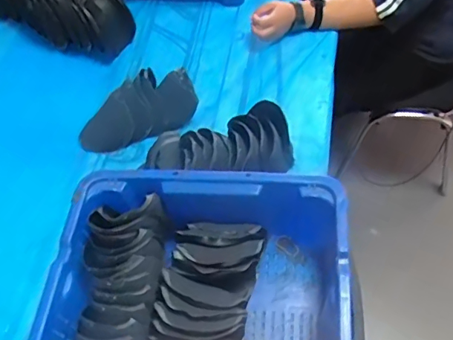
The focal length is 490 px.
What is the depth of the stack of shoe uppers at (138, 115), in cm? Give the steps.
Edges: (79, 135), (196, 94)
Physical span ≈ 26.1 cm
Apparent span = √((196 - 79)² + (135 - 94)²) = 124 px
Depth = focal length · physical span / apparent span = 490 · 26.1 / 124 = 103.1 cm
